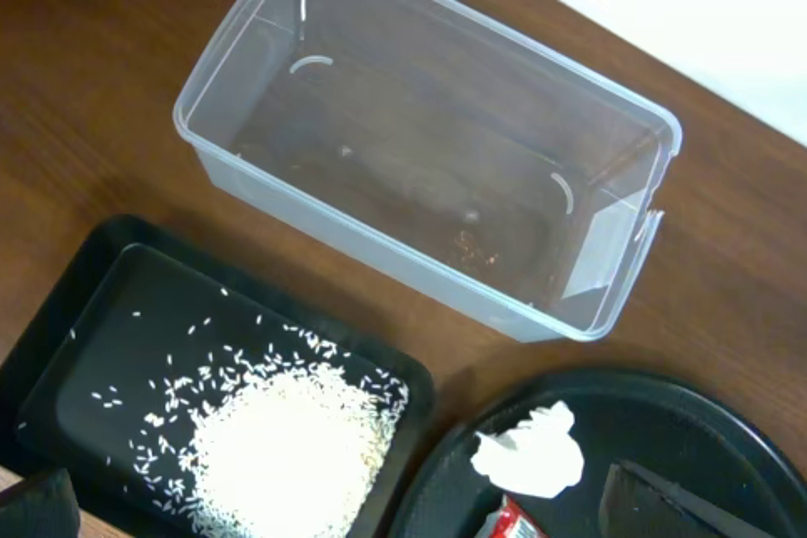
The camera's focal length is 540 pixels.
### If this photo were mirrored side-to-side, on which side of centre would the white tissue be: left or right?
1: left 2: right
1

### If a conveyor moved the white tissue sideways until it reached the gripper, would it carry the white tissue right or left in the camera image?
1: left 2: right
1

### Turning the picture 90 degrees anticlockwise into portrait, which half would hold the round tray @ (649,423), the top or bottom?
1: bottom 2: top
2

